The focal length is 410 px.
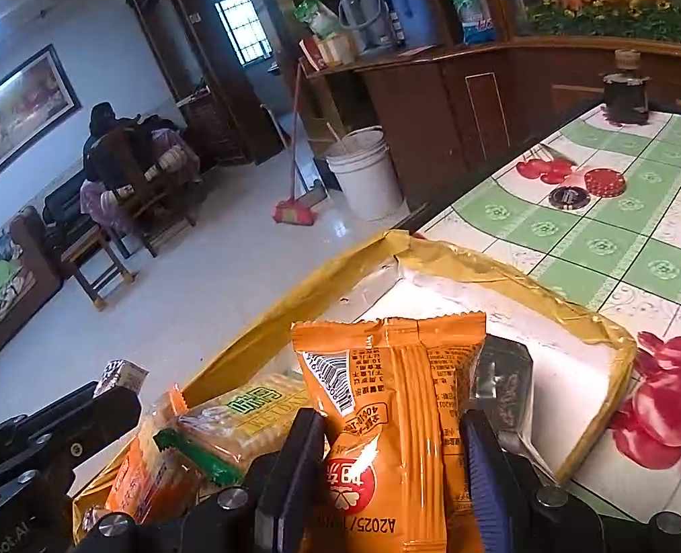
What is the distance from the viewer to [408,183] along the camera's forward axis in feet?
5.782

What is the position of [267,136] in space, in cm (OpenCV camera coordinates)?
(-69.3, -129.0, 364.0)

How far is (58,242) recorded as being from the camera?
142.97 inches

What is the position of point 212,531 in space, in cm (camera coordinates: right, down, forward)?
(-2.6, 4.7, 6.5)

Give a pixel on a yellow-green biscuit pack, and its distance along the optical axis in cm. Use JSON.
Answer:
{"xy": [244, 422], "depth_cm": 17.9}

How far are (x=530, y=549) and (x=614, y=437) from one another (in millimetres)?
137

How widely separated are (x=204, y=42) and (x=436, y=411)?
3.812 m

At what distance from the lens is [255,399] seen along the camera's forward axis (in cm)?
19.9

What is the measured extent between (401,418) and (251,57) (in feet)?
18.598

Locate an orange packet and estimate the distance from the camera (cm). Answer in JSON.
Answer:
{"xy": [398, 429], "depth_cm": 9.9}

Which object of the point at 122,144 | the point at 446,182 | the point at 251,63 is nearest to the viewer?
the point at 446,182

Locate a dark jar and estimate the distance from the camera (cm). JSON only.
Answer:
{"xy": [625, 96], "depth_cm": 37.2}

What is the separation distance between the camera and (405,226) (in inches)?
13.95

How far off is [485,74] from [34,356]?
345.4 cm

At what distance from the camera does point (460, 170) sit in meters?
1.456

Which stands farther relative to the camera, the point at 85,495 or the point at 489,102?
the point at 489,102

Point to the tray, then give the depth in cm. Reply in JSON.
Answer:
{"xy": [509, 274], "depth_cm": 21.4}

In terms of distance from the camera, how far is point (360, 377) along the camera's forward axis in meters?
0.114

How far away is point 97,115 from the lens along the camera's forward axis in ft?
8.243

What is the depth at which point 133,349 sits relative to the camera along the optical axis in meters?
1.974

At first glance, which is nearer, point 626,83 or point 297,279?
point 626,83
